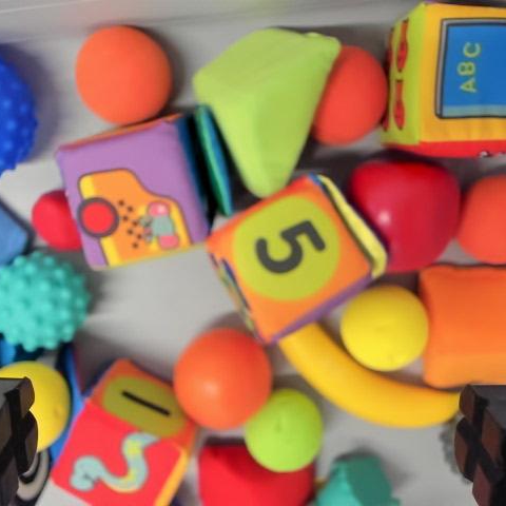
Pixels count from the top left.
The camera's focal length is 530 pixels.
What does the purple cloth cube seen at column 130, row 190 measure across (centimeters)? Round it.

8 cm.

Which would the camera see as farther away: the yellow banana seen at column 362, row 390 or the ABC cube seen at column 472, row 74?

The yellow banana.

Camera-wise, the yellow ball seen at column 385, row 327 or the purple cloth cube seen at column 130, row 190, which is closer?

The purple cloth cube.

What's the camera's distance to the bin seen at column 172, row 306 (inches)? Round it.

17 in.

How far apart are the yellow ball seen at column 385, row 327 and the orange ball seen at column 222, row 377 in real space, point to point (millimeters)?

116 mm.

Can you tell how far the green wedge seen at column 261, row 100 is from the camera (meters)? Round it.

0.29 m.

